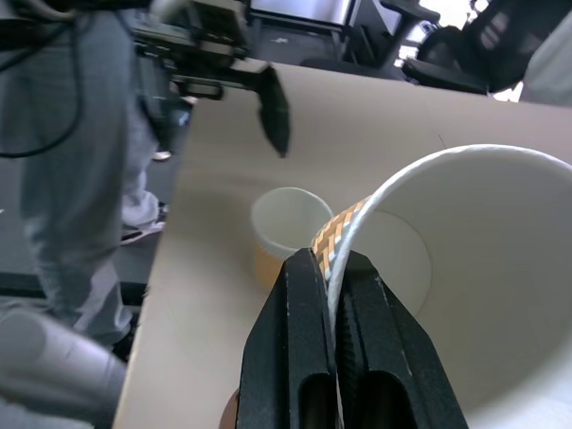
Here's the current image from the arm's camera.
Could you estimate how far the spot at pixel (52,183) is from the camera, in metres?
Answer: Depth: 0.624 m.
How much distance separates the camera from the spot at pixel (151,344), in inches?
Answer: Around 12.0 in.
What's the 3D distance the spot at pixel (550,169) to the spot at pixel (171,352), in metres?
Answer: That's roughly 0.296 m.
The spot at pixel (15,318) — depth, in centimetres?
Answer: 38.2 cm or so.
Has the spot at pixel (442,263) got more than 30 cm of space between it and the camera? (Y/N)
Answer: N
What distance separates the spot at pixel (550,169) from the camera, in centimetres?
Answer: Close to 8.3 cm.
